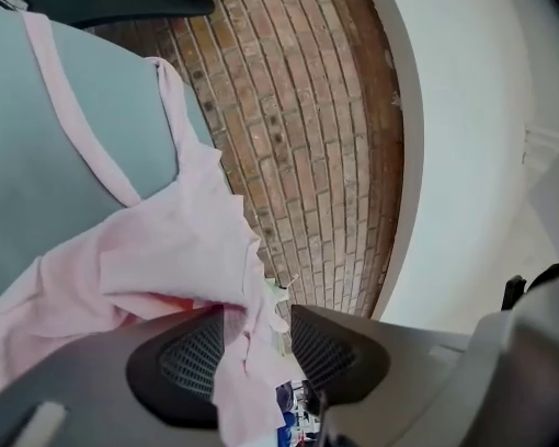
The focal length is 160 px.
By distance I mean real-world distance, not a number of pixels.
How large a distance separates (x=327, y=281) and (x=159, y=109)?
0.977 m

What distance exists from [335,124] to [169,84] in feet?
1.622

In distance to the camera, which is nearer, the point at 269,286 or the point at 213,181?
the point at 213,181

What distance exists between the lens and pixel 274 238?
69.6cm

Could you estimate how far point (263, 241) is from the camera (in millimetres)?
697

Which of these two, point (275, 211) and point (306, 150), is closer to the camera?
point (306, 150)

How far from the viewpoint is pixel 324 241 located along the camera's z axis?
745 mm

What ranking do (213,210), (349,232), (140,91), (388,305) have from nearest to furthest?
(140,91), (213,210), (349,232), (388,305)

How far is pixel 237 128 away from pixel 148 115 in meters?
0.333

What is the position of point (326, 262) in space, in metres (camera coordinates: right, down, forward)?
(0.235, 0.193, 0.814)

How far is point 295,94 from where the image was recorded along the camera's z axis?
0.447 m

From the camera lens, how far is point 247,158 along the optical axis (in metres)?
0.524

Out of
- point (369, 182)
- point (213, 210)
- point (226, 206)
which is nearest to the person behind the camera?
point (213, 210)

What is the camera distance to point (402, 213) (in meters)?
0.650

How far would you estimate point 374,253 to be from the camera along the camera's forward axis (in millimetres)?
837

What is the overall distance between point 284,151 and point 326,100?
8.68 inches

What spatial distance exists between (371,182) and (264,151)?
1.428 ft

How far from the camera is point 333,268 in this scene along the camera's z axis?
84.8cm

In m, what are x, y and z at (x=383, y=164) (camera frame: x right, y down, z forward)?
(0.414, -0.230, 0.600)

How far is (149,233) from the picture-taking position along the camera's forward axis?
137 mm

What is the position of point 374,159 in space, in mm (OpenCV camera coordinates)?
(367, -244, 585)

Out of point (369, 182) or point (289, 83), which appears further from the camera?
point (369, 182)

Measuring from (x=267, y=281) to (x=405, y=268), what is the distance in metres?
0.695
